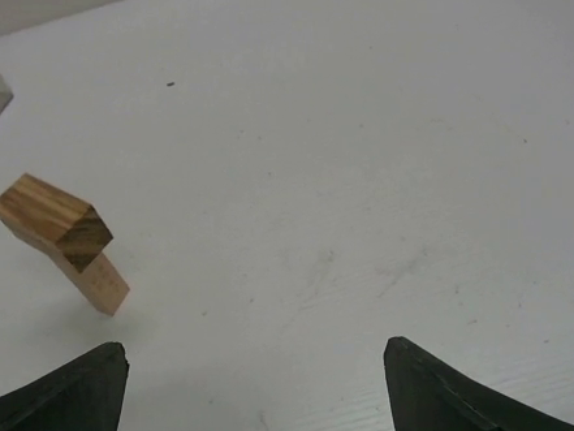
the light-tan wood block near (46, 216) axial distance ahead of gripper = 12.8 cm
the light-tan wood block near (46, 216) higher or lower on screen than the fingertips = higher
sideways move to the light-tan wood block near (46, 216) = 11.9 cm to the left
